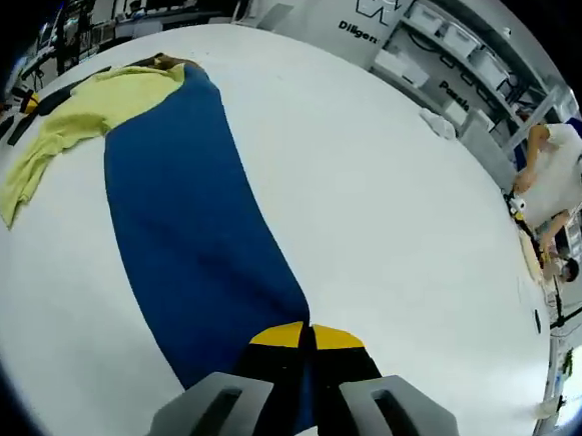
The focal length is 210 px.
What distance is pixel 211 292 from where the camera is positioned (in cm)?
11.4

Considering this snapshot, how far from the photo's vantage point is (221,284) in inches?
4.64

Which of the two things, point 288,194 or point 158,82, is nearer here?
point 288,194

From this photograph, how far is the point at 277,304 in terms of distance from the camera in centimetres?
12.2

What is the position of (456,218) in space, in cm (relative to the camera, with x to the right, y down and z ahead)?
(26.9, -0.2, 27.0)

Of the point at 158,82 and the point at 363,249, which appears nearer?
the point at 363,249

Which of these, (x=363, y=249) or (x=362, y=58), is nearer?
(x=363, y=249)

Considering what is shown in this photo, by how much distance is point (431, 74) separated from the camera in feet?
4.945

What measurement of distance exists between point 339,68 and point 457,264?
609 mm

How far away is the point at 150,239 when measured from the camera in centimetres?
11.7

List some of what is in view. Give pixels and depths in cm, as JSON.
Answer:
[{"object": "blue cloth", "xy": [191, 227], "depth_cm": 12.9}]

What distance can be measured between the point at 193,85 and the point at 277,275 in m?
0.256

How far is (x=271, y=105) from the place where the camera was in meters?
0.259

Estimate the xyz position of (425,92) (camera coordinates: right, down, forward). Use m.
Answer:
(1.454, -1.414, 1.683)

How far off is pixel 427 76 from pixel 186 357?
92.97 inches

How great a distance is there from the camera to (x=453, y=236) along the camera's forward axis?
23.9cm

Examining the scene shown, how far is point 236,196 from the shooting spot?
0.156 metres
